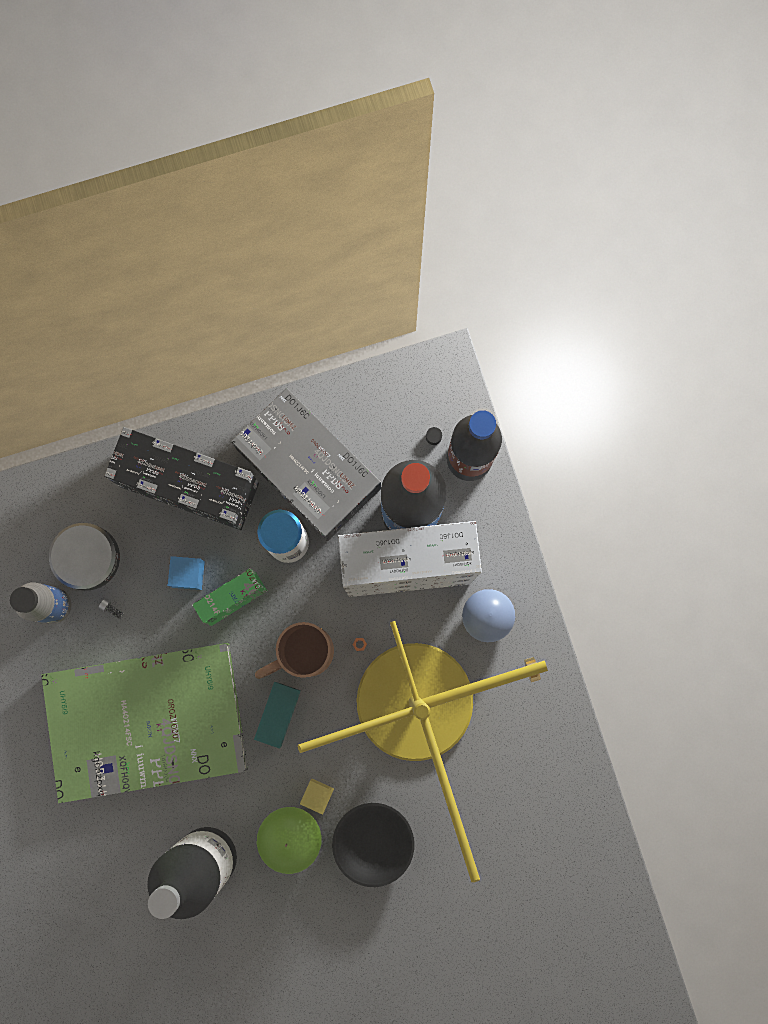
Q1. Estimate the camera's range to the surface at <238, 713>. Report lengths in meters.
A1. 1.56

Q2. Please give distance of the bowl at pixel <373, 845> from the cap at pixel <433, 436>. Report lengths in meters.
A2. 0.53

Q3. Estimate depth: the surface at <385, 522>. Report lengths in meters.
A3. 1.54

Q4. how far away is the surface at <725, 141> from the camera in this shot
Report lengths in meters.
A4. 2.42

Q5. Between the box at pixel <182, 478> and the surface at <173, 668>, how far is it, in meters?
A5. 0.24

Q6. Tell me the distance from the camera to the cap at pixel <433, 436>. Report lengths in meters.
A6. 1.58

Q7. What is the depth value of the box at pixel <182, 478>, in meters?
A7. 1.50

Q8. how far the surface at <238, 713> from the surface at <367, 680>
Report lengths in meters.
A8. 0.17

